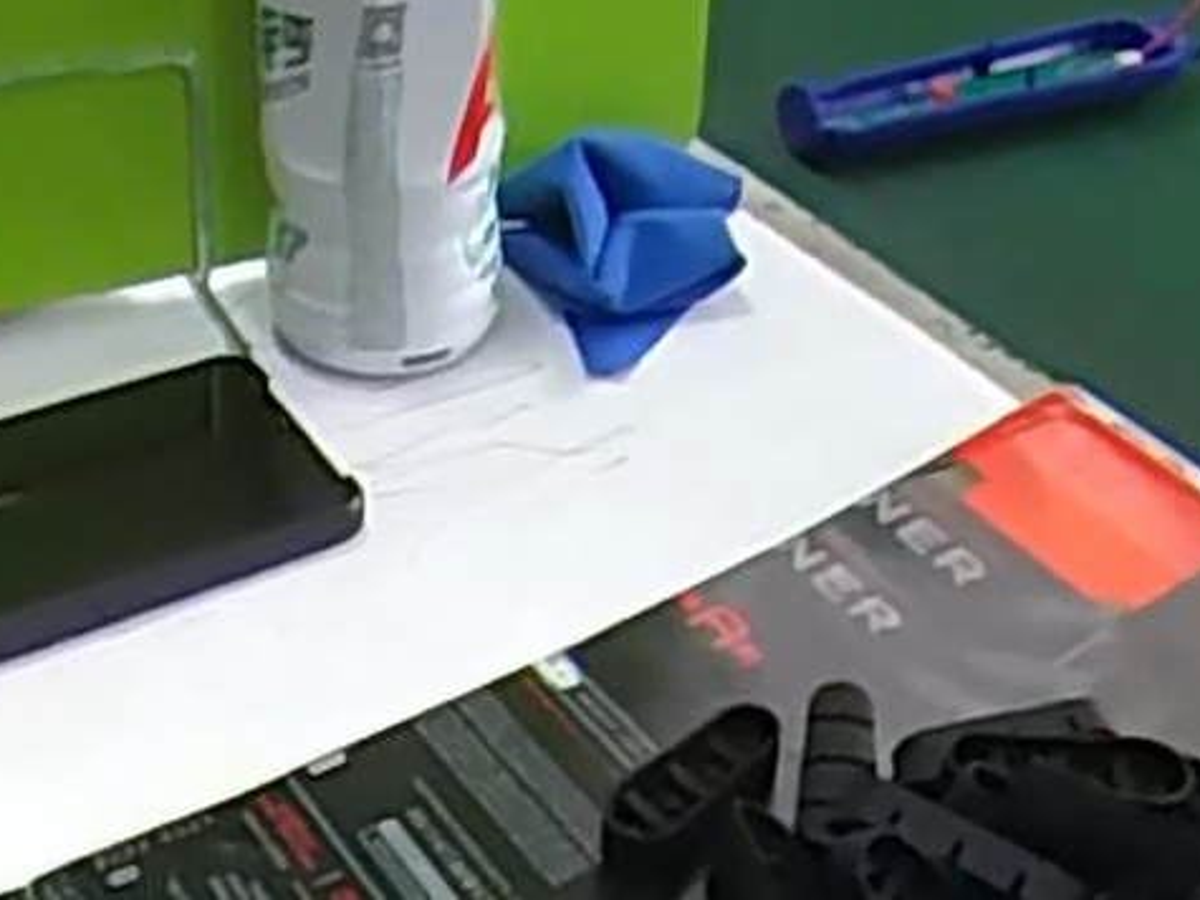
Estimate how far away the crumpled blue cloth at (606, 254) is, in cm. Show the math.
Opposite edges: (547, 306), (730, 171)
True span ≈ 6.7 cm
Apparent span = √((730 - 547)² + (306 - 171)²) = 227 px
Focal length ≈ 1950 px
Depth = focal length · true span / apparent span = 1950 · 6.7 / 227 = 57.6 cm
